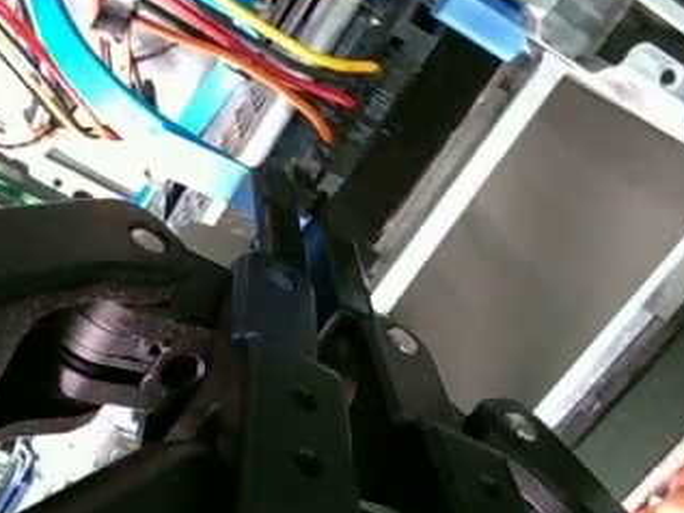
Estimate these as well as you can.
<question>Depth of pixel (x=162, y=311) from the viewer? Use centimeters.</question>
<answer>10.8 cm</answer>
<question>Between pixel (x=119, y=31) and pixel (x=268, y=132), what's closest to the camera?</question>
<answer>Pixel (x=119, y=31)</answer>
<question>Compare the disk near (x=482, y=1) with pixel (x=493, y=195): which one is closer to the camera?</question>
<answer>The disk near (x=482, y=1)</answer>
